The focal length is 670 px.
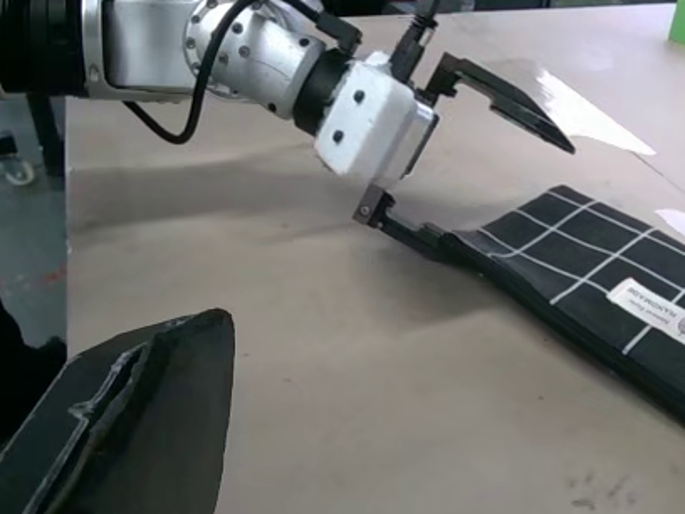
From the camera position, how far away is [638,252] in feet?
1.12

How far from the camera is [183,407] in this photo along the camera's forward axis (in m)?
0.08

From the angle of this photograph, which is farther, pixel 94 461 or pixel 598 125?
pixel 598 125

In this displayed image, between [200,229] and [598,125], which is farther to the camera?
[598,125]

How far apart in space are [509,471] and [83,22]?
10.97 inches

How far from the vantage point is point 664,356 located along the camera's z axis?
279mm

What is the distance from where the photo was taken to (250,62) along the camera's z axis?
1.065 feet

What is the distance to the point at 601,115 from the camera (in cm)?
50.9

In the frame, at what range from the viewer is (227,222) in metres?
0.38

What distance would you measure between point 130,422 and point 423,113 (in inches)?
9.79

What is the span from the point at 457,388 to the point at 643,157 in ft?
0.91

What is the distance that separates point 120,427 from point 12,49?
1.020 ft

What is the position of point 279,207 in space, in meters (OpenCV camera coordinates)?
(-0.036, -0.029, 0.388)

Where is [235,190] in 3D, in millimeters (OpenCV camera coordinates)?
(-64, -40, 405)

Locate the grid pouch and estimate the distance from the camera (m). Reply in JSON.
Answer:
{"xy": [650, 299], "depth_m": 0.311}

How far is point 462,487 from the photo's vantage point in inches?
9.30

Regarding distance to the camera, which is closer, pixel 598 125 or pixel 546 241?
pixel 546 241

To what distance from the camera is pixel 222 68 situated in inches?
12.94
